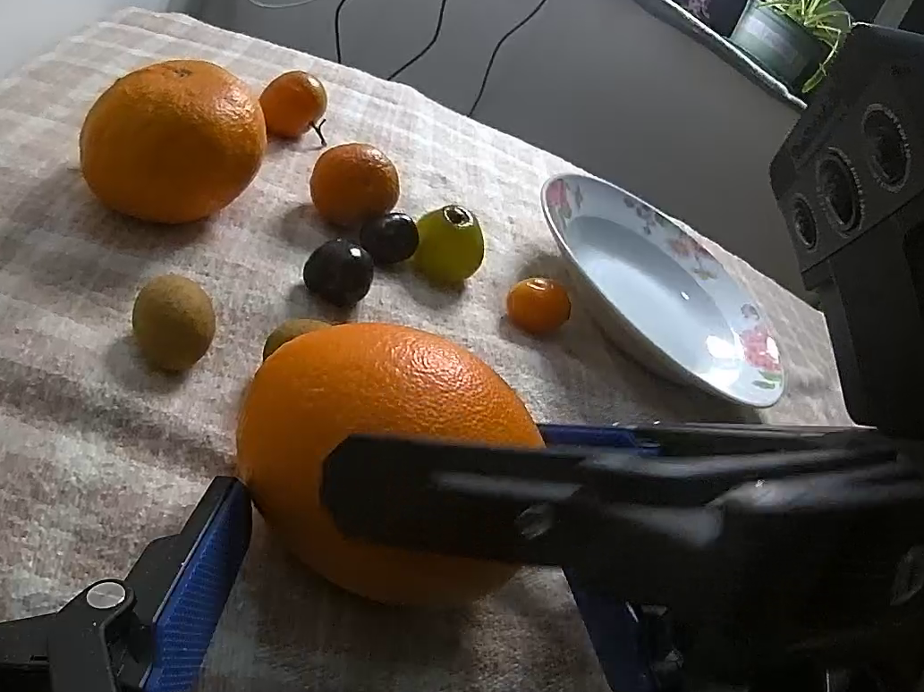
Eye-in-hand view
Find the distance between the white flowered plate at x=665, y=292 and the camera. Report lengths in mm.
It's roughly 323 millimetres from the lens.
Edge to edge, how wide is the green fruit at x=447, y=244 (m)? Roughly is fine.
Best guess: 0.03 metres.
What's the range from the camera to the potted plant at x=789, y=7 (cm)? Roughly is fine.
56 centimetres.
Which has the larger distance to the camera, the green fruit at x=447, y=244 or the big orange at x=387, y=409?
The green fruit is the farther one.
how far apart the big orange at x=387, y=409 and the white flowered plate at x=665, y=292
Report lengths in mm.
About 280 millimetres, straight-line.
